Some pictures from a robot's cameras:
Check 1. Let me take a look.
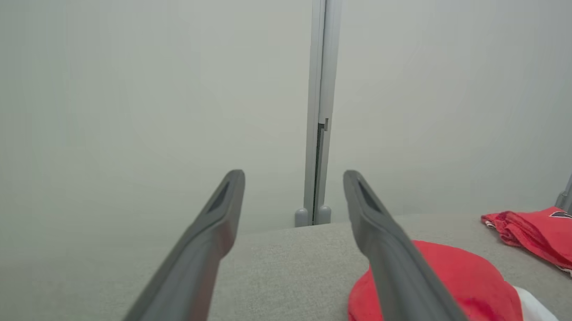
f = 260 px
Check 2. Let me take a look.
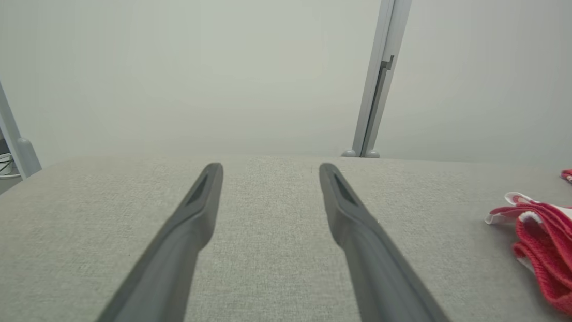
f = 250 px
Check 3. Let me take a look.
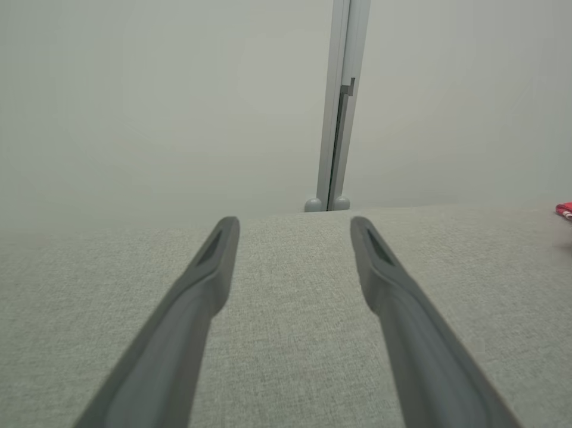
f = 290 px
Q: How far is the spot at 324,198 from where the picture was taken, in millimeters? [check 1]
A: It's roughly 759mm from the lens.
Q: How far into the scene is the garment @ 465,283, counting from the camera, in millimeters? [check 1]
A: Its depth is about 216mm.
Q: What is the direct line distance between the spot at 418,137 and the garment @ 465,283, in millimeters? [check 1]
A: 600mm
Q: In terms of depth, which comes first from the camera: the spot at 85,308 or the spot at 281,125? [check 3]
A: The spot at 85,308 is nearer the lens.
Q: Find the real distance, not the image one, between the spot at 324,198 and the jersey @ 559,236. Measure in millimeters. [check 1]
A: 505mm or so.
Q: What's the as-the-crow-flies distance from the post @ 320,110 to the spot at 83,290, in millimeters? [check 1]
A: roughly 565mm
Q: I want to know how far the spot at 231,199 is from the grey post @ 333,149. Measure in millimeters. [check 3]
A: Best guess: 249mm.
